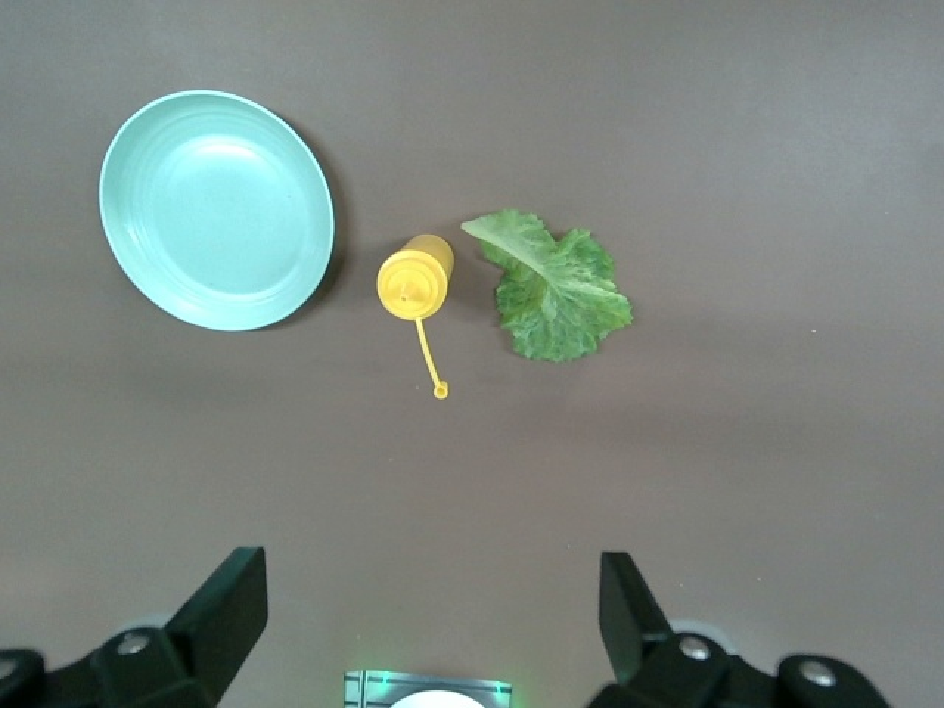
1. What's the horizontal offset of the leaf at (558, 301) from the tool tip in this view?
Should be 8.8 cm right.
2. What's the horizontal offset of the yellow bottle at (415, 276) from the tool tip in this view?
Should be 2.6 cm left.
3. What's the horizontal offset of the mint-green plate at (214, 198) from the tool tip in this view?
Should be 21.5 cm left.
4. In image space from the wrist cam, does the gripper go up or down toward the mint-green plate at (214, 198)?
Go up to aim at the mint-green plate at (214, 198).
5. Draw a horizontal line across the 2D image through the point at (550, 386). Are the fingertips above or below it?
The fingertips appear below the point at (550, 386) in the 2D image.
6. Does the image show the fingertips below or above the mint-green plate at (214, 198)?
In the image, the fingertips are below the mint-green plate at (214, 198).
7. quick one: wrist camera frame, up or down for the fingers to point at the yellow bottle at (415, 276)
Head up to aim at the yellow bottle at (415, 276).
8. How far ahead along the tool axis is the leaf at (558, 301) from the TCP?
Close to 35.6 cm.
